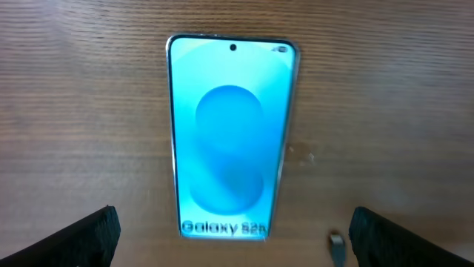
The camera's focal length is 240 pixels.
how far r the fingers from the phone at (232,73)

Around 8.0 cm, I'd say.

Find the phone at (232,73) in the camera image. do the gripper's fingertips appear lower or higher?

In the camera image, the gripper's fingertips appear lower than the phone at (232,73).

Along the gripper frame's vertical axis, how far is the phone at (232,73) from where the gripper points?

Shift 4.3 cm up.

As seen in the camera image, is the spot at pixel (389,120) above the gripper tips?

Yes.

